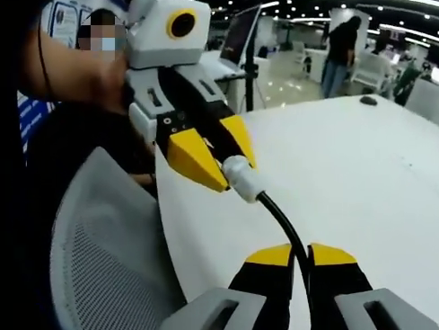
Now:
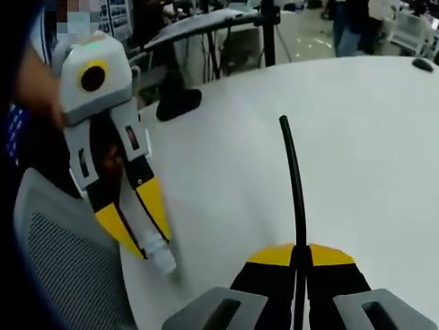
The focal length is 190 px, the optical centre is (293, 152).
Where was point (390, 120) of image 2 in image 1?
[330, 140]
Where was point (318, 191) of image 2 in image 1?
[283, 174]
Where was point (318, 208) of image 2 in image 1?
[283, 181]
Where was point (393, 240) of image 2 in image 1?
[326, 195]
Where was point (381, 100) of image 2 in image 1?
[326, 129]
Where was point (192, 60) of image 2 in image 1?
hidden
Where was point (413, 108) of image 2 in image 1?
[349, 132]
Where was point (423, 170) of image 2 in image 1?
[349, 164]
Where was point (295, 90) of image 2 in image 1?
[269, 126]
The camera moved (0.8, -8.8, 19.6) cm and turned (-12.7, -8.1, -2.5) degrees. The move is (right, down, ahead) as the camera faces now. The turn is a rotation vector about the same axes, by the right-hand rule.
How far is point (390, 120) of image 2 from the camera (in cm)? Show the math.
Same point in image 1: (330, 140)
Lens distortion: too large to triangulate
Depth by eye ≈ 31.5 cm
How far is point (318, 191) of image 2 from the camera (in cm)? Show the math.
Same point in image 1: (283, 174)
Lens distortion: small
Corrected for the turn = (283, 174) rotated by (12.7, 8.1, 2.5) degrees = (310, 132)
Shift in y = 132 − 191 = -59 px
Pixels from centre = 132 − 152 = -20 px
Depth = (focal length × move down − pixels from centre × move ahead) ÷ shift = (190 × (-8.8) − (-20) × 19.6) ÷ (-59) = (-1672 − (-392)) ÷ (-59) = -1280 ÷ (-59) = 21.7 cm
